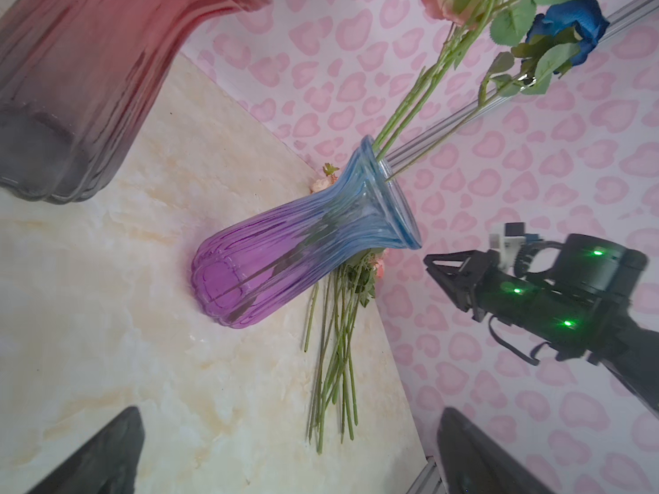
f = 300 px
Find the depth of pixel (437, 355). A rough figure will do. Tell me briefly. Along the camera's viewing axis, pixel (437, 355) is 81 cm out.
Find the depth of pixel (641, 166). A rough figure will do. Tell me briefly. Along the camera's viewing axis, pixel (641, 166) is 72 cm out.
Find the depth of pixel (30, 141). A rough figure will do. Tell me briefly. Along the camera's viewing axis, pixel (30, 141) is 17 cm out.
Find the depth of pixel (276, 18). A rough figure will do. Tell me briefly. Along the camera's viewing axis, pixel (276, 18) is 52 cm out.
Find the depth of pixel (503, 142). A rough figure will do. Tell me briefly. Along the camera's viewing axis, pixel (503, 142) is 85 cm out.
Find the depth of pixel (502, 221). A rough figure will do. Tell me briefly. Along the camera's viewing axis, pixel (502, 221) is 81 cm out.
